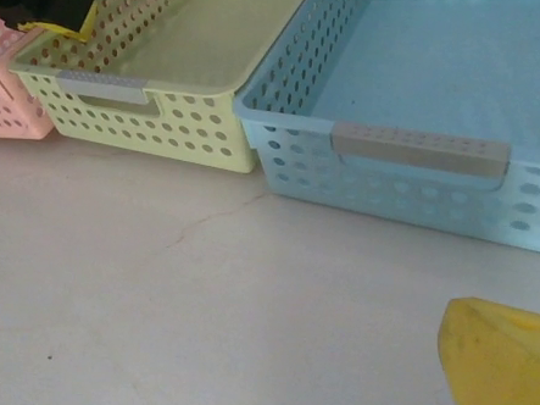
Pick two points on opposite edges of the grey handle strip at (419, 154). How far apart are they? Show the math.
Actual span: about 1.6 cm
Edge pixels: (418, 166), (422, 133)
Span in pixels = sqrt((422 - 418)^2 + (166 - 133)^2) = 33 px
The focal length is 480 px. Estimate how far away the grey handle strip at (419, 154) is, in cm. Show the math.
Depth = focal length * actual span / span in pixels = 480 * 1.6 / 33 = 23.3 cm
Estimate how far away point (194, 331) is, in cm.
27.6
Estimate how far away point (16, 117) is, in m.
0.40
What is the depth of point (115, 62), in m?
0.47
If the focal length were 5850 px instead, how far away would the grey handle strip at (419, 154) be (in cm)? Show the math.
Depth = focal length * actual span / span in pixels = 5850 * 1.6 / 33 = 283.6 cm
